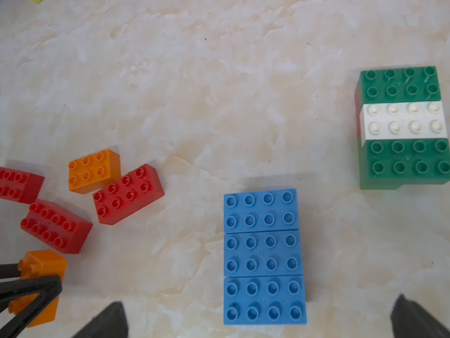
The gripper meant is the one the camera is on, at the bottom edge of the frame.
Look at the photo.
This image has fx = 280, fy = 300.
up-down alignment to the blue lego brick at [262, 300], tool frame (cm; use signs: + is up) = -9.4
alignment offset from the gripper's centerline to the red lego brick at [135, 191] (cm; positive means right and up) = -13.1, -5.9
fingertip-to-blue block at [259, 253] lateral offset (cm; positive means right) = -0.5
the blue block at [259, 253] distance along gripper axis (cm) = 11.0
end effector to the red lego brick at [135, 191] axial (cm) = 17.7
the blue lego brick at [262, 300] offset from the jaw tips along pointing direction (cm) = 8.6
